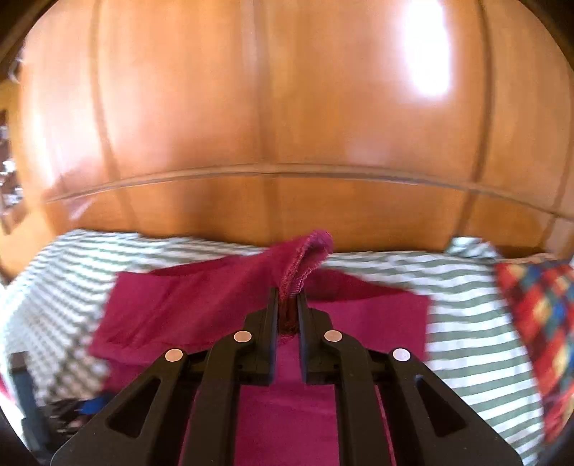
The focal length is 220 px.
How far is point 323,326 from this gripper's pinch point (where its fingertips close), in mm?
42

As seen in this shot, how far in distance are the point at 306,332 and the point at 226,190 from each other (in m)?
0.347

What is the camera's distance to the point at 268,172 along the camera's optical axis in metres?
0.354

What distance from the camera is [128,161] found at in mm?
363

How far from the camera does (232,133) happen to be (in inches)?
12.55

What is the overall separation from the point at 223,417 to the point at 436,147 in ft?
1.303

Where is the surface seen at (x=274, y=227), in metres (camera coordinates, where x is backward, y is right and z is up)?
(-0.419, -0.026, 0.025)

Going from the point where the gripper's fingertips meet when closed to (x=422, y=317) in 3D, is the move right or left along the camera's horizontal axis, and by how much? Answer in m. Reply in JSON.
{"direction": "right", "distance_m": 0.165}

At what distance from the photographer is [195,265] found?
32.7 centimetres

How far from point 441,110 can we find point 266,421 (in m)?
0.461

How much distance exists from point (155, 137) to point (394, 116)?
411 millimetres

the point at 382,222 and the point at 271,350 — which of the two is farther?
the point at 382,222

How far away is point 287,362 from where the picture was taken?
19.9cm

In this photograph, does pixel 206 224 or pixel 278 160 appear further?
pixel 206 224

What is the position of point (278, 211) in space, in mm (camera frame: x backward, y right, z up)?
(-397, -17, 51)

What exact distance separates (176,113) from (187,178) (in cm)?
12.7

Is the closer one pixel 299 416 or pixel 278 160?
pixel 299 416

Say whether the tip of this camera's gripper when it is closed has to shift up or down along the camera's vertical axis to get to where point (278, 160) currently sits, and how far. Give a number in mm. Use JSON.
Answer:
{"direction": "up", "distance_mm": 164}

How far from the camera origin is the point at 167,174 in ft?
1.237

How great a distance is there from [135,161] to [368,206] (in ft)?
1.546

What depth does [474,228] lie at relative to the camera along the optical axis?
34.8 centimetres

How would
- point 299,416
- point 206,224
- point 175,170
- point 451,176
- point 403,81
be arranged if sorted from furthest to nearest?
point 206,224
point 175,170
point 451,176
point 403,81
point 299,416

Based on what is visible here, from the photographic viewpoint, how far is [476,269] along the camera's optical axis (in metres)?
0.303

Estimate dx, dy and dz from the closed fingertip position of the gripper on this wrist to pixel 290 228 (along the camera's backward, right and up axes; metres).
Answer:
(-0.285, 0.003, 0.058)

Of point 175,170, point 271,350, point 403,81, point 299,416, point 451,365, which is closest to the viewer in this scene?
point 271,350

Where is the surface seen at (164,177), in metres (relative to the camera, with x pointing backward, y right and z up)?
(-0.383, -0.248, 0.126)

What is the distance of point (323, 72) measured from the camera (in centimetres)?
24.2
